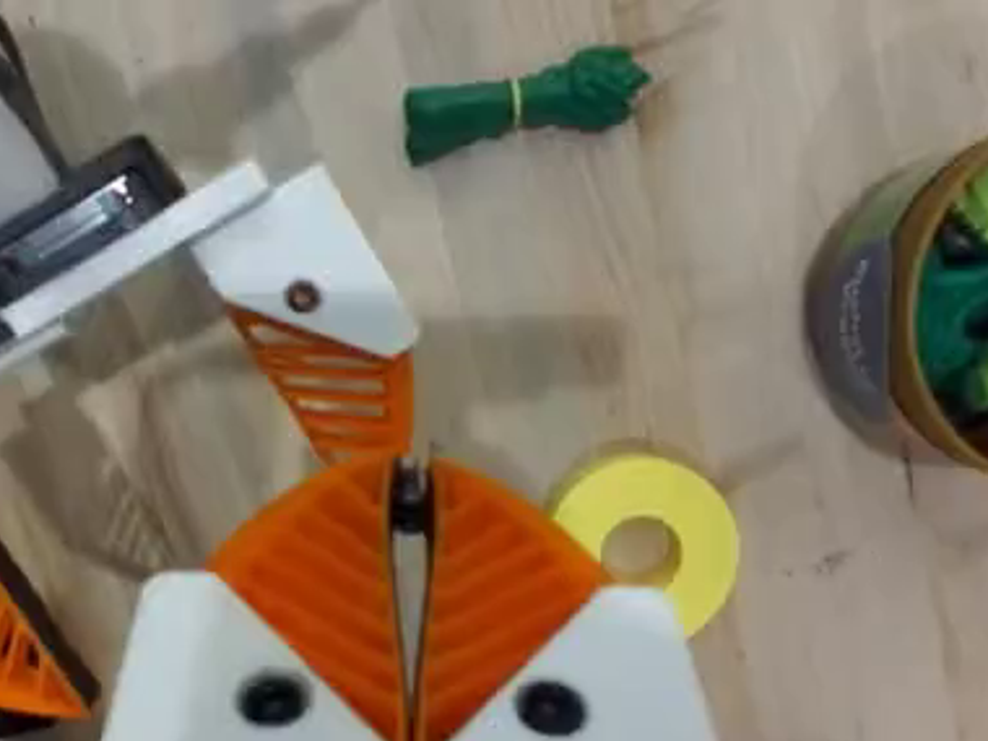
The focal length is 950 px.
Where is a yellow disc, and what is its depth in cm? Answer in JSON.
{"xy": [622, 490], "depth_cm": 42.1}
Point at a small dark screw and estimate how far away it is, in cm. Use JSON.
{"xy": [276, 692], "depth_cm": 14.5}
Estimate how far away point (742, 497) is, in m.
0.44
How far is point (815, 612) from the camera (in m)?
0.45
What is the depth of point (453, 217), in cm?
41.8
